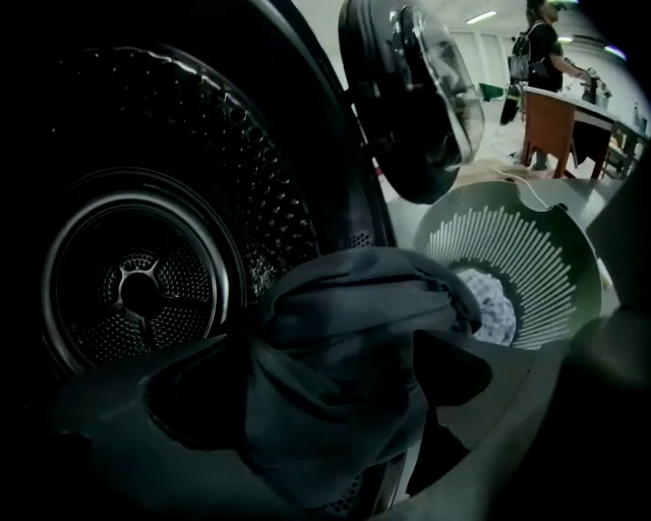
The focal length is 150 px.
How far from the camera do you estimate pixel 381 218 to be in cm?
20.3

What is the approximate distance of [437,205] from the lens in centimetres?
24.0

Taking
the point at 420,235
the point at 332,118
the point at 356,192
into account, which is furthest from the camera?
the point at 420,235

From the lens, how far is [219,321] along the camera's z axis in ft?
1.216

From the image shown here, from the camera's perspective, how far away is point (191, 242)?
13.58 inches

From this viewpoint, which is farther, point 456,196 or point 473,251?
point 473,251

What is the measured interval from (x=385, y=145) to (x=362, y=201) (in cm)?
7.5

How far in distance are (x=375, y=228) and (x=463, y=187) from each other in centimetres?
22.4

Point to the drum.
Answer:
(142,286)

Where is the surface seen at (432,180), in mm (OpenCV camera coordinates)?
(175, -135, 216)

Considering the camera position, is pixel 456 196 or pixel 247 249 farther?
pixel 247 249

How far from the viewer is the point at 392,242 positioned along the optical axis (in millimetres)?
223

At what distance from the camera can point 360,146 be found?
6.04 inches

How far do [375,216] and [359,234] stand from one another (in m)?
0.033

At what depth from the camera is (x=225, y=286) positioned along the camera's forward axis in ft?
1.298

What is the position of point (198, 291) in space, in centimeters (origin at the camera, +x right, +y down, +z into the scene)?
(-36.8, 8.9, 35.0)

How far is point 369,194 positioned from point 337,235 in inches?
2.74

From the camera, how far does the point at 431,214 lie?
0.239 m
